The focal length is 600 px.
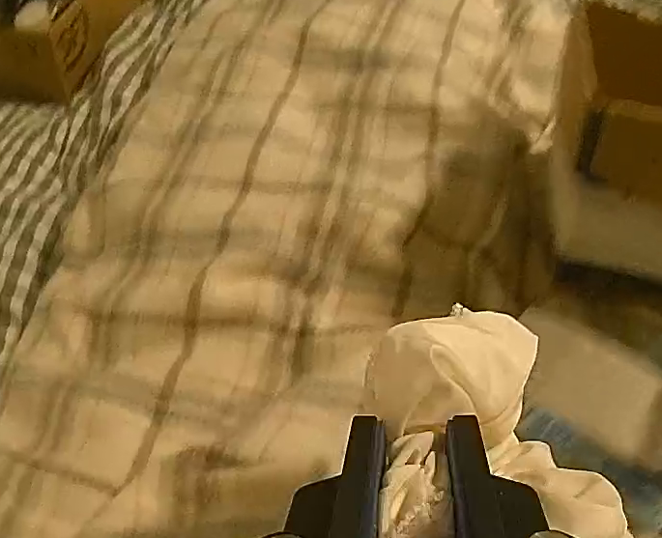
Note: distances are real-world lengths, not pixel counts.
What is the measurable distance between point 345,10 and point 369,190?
0.199 meters

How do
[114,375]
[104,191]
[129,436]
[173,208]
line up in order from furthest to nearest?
1. [104,191]
2. [173,208]
3. [114,375]
4. [129,436]

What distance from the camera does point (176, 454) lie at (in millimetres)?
217

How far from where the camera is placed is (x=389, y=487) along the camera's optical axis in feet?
0.343

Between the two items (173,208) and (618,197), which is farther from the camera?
(173,208)

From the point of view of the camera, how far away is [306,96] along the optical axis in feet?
1.258

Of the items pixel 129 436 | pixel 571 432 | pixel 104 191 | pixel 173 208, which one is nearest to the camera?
pixel 571 432

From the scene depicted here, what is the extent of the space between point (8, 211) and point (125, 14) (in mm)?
272

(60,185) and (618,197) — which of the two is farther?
(60,185)

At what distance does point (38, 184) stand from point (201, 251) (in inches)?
8.96

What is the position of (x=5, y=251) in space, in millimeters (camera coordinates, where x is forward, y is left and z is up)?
(373, 230, 13)

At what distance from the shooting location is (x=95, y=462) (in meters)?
0.223

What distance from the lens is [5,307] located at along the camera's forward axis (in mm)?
347

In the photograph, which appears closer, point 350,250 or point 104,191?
point 350,250

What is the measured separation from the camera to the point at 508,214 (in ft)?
1.062

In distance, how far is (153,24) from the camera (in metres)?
0.554

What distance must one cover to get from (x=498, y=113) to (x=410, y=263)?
0.496 feet

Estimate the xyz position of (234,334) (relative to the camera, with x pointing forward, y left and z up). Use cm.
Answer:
(26.8, 4.4, -3.0)

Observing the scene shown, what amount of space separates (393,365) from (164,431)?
148 mm

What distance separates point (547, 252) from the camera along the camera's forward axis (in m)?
0.323

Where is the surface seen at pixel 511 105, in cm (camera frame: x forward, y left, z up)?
(41.7, -13.2, 12.3)

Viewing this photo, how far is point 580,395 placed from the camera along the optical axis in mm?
184

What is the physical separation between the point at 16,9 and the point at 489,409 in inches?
21.56
